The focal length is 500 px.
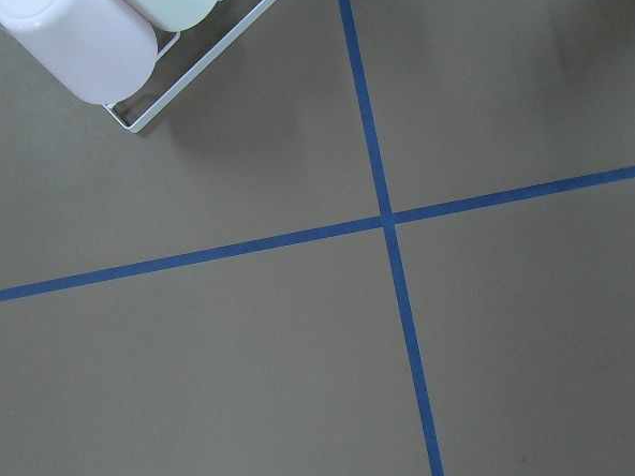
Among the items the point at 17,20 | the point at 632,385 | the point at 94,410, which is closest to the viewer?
the point at 17,20

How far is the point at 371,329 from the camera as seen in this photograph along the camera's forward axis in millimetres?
426

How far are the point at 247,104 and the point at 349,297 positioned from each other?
0.191m

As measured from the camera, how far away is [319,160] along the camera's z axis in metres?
0.436

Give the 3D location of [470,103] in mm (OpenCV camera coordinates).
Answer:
(131, -115, 427)

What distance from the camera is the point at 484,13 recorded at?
1.409 feet

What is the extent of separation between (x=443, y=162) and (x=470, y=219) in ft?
0.176

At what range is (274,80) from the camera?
44.2 centimetres

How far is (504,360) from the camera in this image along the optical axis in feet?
1.365

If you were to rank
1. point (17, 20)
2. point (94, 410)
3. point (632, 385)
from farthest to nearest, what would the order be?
point (94, 410), point (632, 385), point (17, 20)

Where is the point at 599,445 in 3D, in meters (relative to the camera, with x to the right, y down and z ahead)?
(0.234, 0.173, 0.407)

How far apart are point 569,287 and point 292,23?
329 millimetres

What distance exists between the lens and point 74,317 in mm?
448

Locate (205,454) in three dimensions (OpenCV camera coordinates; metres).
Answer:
(-0.098, 0.189, 0.433)

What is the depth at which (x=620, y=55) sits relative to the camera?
1.374 feet

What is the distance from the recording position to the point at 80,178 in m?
0.453

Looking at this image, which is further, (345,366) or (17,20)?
(345,366)

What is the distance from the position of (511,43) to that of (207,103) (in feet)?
0.877

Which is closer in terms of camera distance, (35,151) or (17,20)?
(17,20)

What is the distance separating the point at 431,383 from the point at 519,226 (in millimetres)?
152

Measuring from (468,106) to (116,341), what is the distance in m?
0.369

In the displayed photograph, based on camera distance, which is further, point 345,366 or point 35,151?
point 35,151

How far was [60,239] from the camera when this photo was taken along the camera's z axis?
0.452 metres
